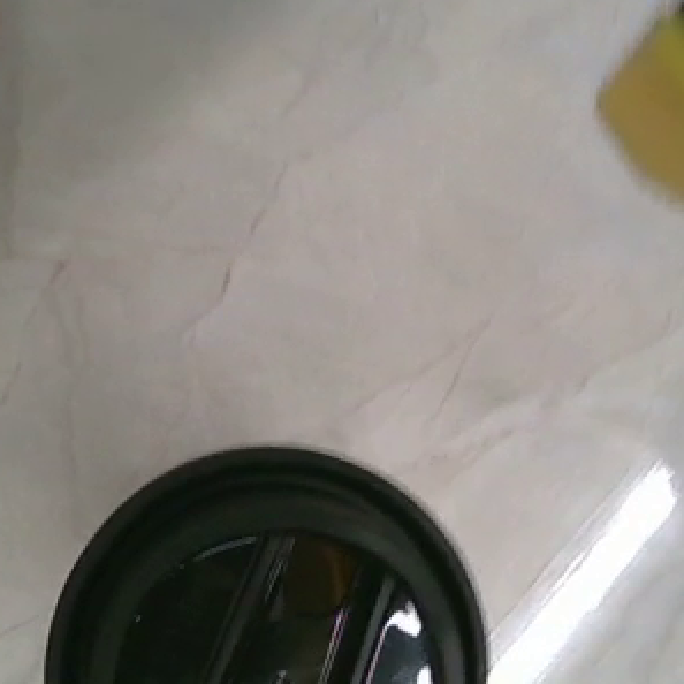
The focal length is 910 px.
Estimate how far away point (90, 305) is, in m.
0.29
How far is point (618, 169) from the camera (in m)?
0.31
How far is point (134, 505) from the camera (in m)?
0.18
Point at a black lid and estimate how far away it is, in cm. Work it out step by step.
Pixel: (268, 650)
Opposite edges: (47, 674), (482, 674)
Size in pixels = 482 - 47 = 435 px
Physical size ≈ 8.7 cm
Distance from the camera = focal length * physical size / size in pixels = 910 * 8.7 / 435 = 18.2 cm
